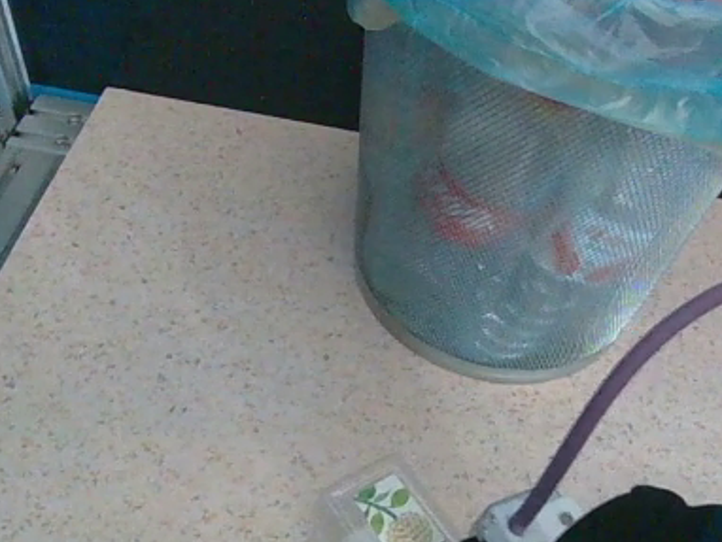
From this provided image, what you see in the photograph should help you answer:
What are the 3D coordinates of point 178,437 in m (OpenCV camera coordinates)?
(-0.107, 0.099, 0.443)

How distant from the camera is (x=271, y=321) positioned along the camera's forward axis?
50.8 cm

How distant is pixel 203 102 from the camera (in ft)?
2.177

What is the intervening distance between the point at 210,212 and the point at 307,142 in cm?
11.5

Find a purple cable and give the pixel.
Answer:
[685,312]

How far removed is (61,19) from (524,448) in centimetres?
49.0

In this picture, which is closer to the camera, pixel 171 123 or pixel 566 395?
pixel 566 395

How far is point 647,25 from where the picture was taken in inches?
10.43

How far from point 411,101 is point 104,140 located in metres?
0.325

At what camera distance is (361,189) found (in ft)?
1.579

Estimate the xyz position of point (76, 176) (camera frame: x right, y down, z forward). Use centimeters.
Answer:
(-21.0, -6.9, 58.2)

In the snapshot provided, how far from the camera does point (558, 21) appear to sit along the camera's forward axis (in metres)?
0.268

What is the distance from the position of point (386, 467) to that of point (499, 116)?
0.206 meters

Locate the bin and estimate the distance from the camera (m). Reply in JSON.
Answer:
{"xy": [526, 237], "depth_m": 0.390}

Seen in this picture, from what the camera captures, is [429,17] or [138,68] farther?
[138,68]

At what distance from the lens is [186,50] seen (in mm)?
630

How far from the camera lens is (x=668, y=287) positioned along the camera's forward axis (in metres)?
0.573

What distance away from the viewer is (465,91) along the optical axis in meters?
0.347

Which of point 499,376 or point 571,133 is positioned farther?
point 499,376
